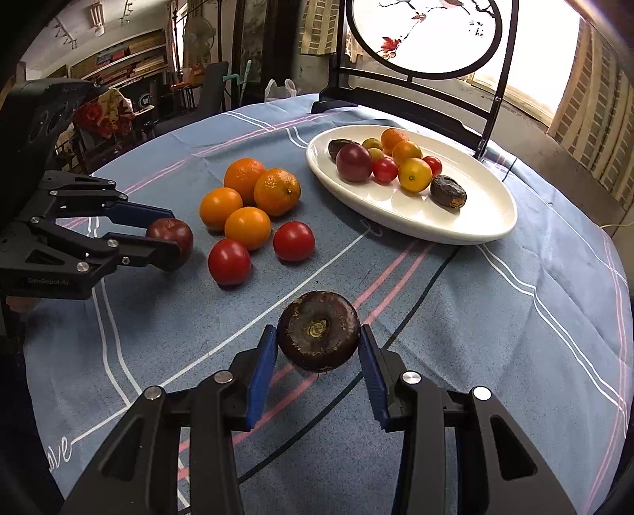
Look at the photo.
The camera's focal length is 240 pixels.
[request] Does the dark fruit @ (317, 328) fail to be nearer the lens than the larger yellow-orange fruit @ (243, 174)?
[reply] No
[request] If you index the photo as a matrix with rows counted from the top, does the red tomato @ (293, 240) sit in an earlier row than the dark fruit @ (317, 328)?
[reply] Yes
